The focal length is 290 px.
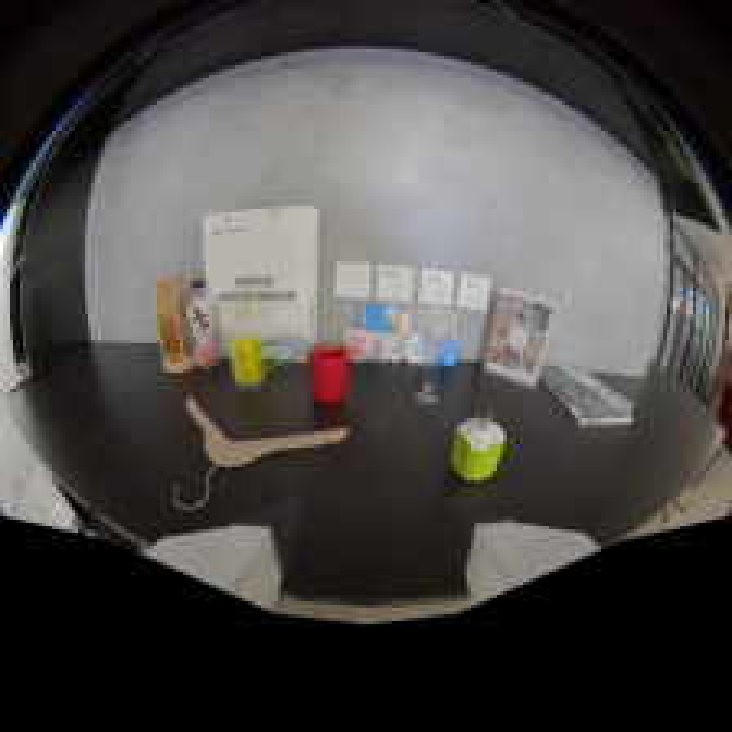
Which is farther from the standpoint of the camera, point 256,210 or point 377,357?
point 377,357

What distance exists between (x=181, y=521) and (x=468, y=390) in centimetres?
56.9

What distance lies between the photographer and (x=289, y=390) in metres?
0.539

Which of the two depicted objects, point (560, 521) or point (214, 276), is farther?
point (214, 276)

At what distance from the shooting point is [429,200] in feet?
1.907

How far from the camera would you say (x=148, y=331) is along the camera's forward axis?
28.03 inches

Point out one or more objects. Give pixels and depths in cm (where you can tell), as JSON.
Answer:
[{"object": "red cup", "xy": [328, 374], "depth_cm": 47.6}, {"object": "wooden hanger", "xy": [246, 446]}, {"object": "lime-green pot", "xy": [475, 449], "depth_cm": 31.6}, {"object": "dark table", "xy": [116, 426]}, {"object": "amber bottle", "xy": [171, 325], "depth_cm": 54.0}]

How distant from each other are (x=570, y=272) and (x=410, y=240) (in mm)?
483

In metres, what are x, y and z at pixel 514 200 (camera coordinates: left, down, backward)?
(-0.381, -0.429, -0.564)

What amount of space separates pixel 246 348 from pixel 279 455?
0.219 metres

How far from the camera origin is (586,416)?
474 millimetres

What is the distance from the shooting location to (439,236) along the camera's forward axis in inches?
24.25

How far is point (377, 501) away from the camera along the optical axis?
0.314m

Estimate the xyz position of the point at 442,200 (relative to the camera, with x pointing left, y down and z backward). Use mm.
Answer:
(-182, -398, -579)

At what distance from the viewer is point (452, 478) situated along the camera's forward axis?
1.156ft

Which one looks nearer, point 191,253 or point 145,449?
point 145,449

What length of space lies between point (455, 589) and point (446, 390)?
41.9 centimetres

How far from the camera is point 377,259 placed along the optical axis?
642 millimetres
